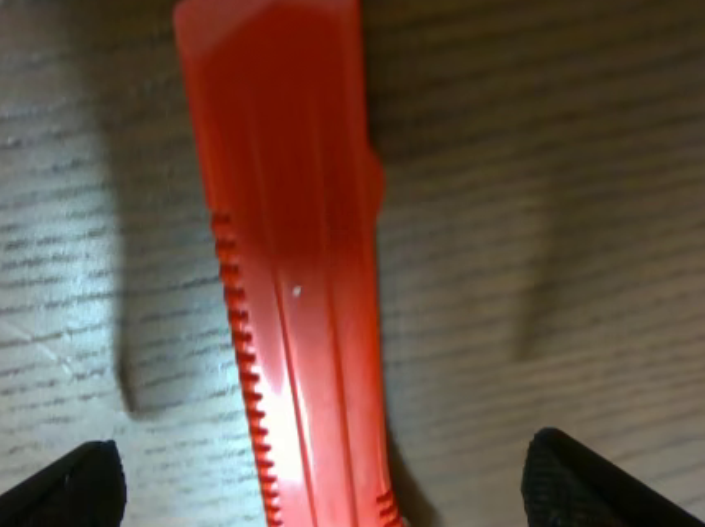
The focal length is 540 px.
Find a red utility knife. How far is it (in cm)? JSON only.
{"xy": [270, 51], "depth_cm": 6.7}
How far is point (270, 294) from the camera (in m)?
0.082
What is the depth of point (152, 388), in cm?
10.4
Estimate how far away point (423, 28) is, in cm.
7.5
